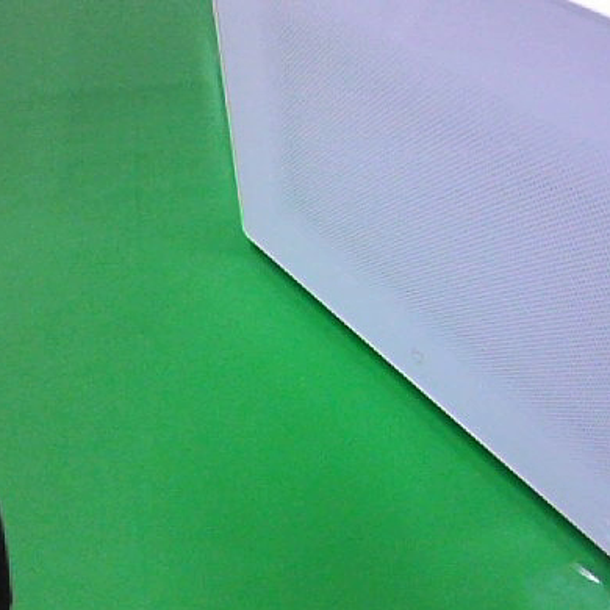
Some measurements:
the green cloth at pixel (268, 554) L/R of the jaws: left
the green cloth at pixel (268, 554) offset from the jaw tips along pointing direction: 22.8 cm
